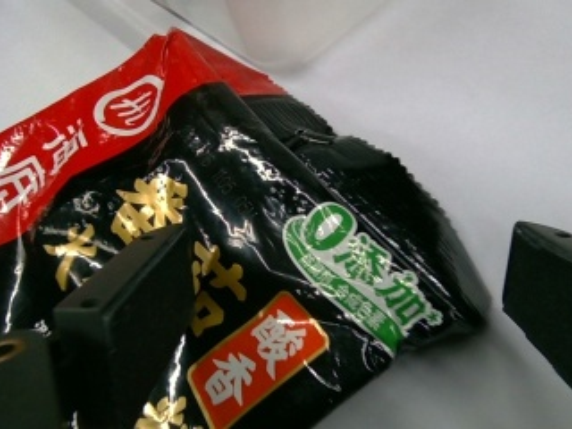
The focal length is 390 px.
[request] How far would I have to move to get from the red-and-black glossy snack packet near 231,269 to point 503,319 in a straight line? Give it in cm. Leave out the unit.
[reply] 7.8
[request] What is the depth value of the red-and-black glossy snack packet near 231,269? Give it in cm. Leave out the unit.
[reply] 9.3
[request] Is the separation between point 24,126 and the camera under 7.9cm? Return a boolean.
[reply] False
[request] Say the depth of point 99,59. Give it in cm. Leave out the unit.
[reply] 21.0
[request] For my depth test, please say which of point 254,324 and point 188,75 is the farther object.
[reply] point 188,75
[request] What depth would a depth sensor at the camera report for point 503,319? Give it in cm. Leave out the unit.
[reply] 10.7
